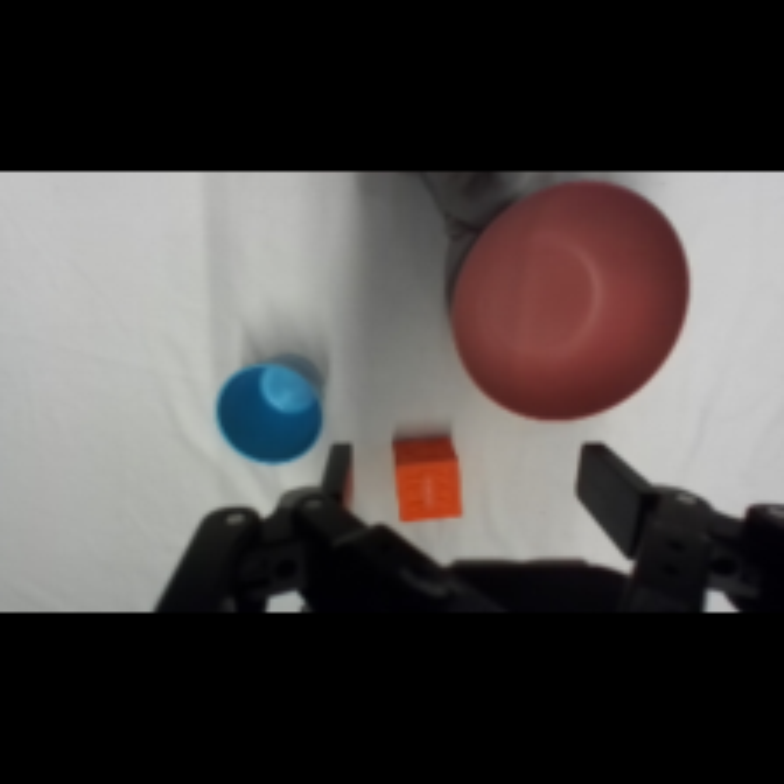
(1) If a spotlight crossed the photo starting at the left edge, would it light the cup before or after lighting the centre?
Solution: Before.
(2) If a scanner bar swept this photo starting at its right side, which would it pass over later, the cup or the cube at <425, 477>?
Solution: The cup.
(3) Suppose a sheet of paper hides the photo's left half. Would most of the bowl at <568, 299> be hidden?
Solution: No.
